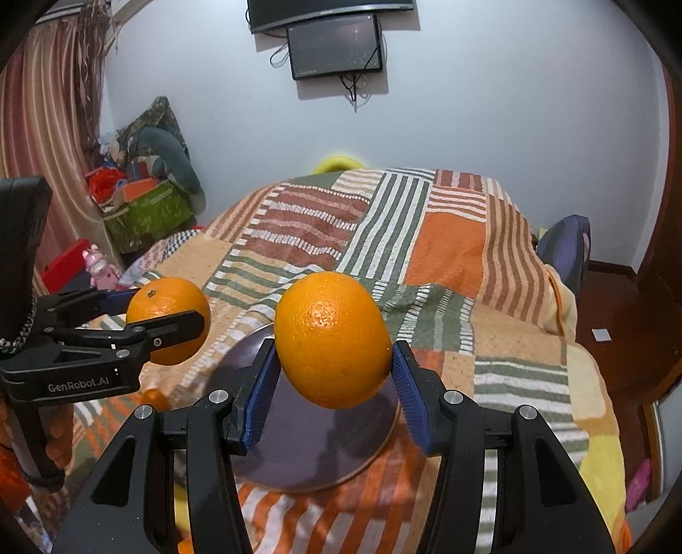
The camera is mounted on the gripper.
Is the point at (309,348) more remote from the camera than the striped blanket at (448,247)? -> no
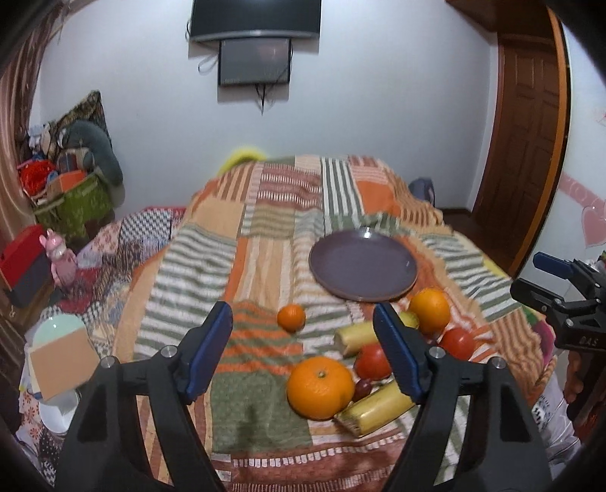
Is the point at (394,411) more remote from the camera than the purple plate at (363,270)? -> no
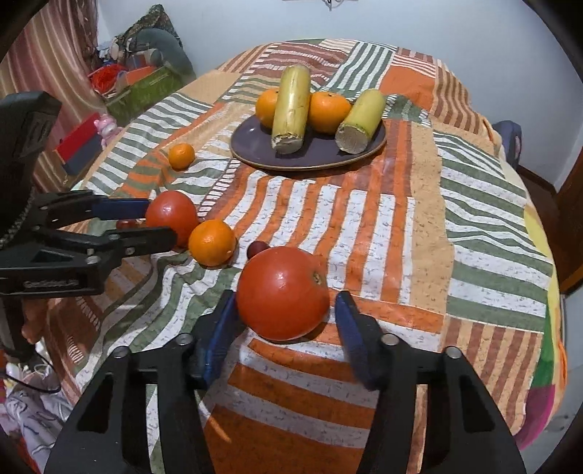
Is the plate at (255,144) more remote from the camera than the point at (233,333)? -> yes
